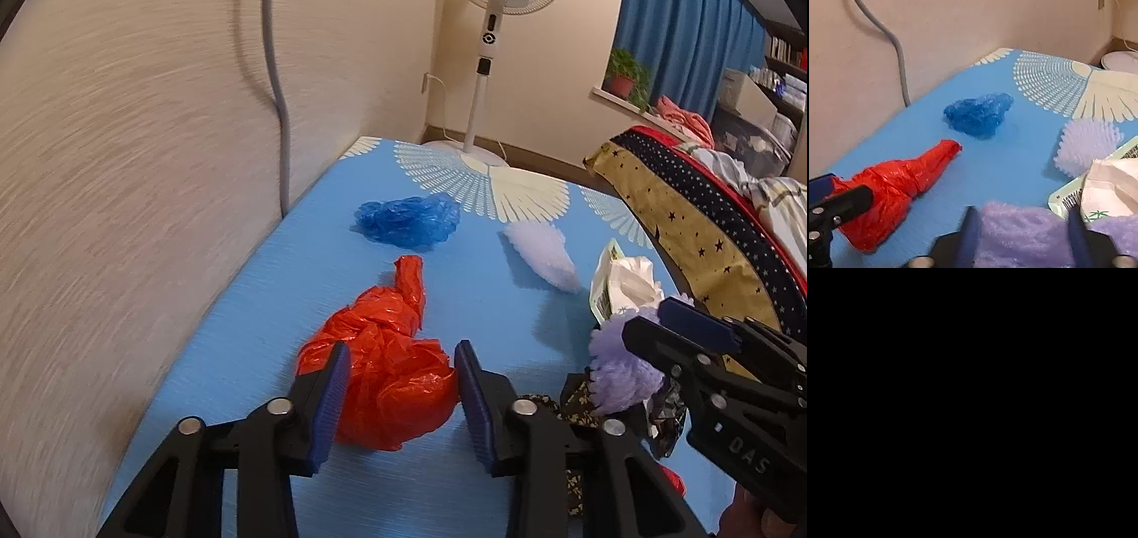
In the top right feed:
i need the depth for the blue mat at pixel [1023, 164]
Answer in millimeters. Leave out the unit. 269
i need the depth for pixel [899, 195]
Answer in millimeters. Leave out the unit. 216
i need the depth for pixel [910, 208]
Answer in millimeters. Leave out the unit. 247
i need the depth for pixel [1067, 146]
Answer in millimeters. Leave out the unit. 258
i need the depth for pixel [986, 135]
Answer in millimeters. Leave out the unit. 314
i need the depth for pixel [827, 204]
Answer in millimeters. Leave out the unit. 140
